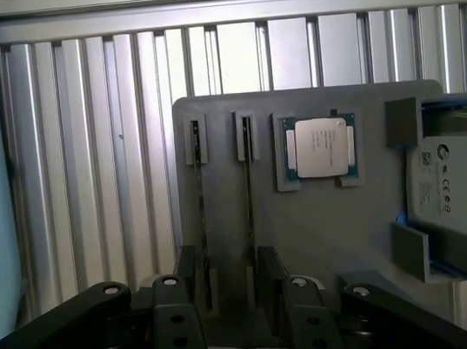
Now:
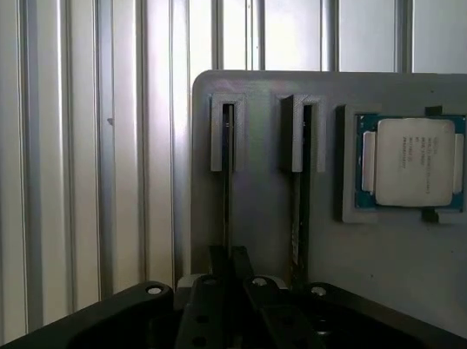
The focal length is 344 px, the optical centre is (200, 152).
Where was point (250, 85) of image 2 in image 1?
[210, 105]
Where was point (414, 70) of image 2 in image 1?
[325, 84]
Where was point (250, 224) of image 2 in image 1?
[219, 197]
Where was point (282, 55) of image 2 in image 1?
[234, 81]
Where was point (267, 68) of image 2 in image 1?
[224, 91]
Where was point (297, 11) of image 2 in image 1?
[240, 51]
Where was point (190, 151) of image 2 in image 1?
[175, 153]
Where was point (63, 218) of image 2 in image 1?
[94, 204]
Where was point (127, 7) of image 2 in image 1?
[125, 58]
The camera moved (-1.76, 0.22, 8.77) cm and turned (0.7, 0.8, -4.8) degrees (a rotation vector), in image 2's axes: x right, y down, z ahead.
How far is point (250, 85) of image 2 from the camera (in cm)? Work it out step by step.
In image 1: (210, 105)
Lens distortion: small
Without the rotation = (210, 105) rotated by (-0.7, -0.8, 4.8) degrees = (209, 110)
Shift in x = 209 - 250 = -41 px
Pixels from centre = 209 - 200 = 9 px
Depth = (focal length * move right - pixels from centre * move ahead) / shift = (344 * (-1.76) - 9 * 8.77) / (-41) = (-605.44 - 78.93) / (-41) = -684.37 / (-41) = 16.7 cm
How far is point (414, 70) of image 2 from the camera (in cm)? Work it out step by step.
In image 1: (325, 84)
Lens distortion: small
Without the rotation = (325, 84) rotated by (-0.7, -0.8, 4.8) degrees = (324, 99)
Shift in x = 324 - 414 = -90 px
Pixels from centre = 324 - 200 = 124 px
Depth = (focal length * move right - pixels from centre * move ahead) / shift = (344 * (-1.76) - 124 * 8.77) / (-90) = (-605.44 - 1087.48) / (-90) = -1692.92 / (-90) = 18.8 cm
